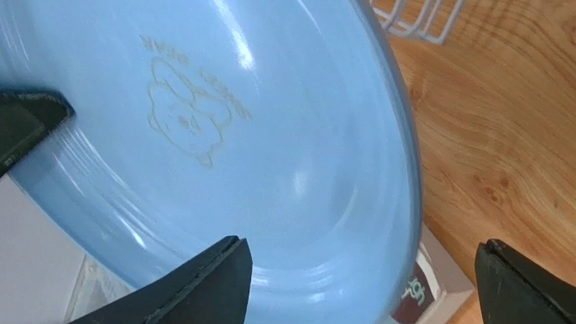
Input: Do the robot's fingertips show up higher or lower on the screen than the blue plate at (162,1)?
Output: lower
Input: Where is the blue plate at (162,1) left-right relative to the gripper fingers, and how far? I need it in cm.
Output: 5.9 cm left
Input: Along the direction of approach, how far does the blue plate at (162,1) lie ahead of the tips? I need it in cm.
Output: about 6.2 cm
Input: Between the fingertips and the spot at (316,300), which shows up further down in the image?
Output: the spot at (316,300)
